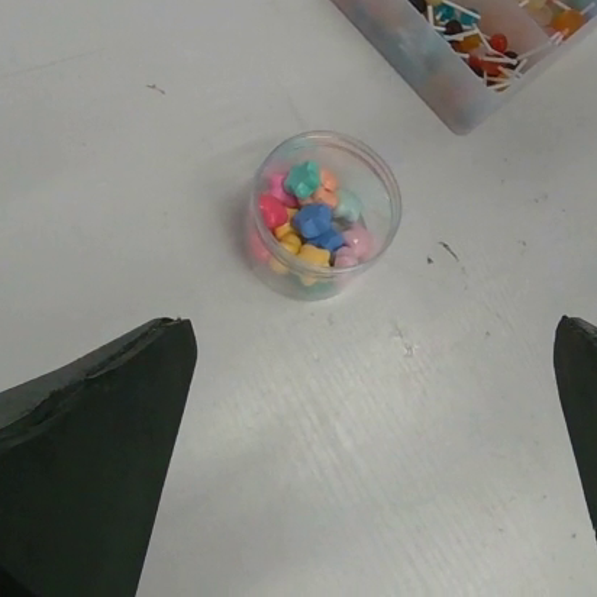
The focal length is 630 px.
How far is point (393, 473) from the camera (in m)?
0.363
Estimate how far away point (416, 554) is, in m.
0.353
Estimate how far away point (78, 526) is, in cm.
9.4
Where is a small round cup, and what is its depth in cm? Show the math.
Pixel: (306, 281)
Edge pixels: (256, 274), (376, 154)
Apparent size = sqrt((376 - 256)^2 + (274 - 154)^2) = 170 px
Real size: about 9.8 cm
Distance from the camera = focal length * real size / apparent size = 630 * 9.8 / 170 = 36.3 cm
